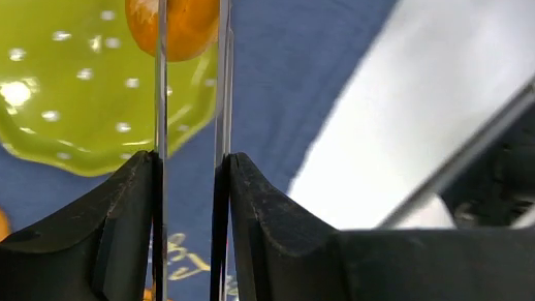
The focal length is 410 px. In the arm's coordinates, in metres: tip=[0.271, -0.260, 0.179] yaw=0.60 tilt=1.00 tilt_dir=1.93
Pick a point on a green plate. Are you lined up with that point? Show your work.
Green plate: pixel (51, 67)
Where the gripper would land, going straight down: (125, 151)
Offset right in the image ≈ -0.054 m
Offset up in the image ≈ 0.060 m
Image right, in the arm's axes = (cos(yaw), sin(yaw)) = (cos(0.60), sin(0.60)) = (0.825, 0.565)
Image up, in the arm's axes = (-sin(yaw), cos(yaw)) = (-0.565, 0.825)
Move = offset right · image right + offset up · image up = -0.054 · (0.825, 0.565) + 0.060 · (-0.565, 0.825) = (-0.078, 0.019) m
New position = tip + move = (0.271, -0.260) + (-0.078, 0.019) = (0.193, -0.241) m
Length of the move = √((-0.078)² + 0.019²) = 0.080 m
Lined up (within 0.02 m)? 0.080 ≥ 0.02, so no
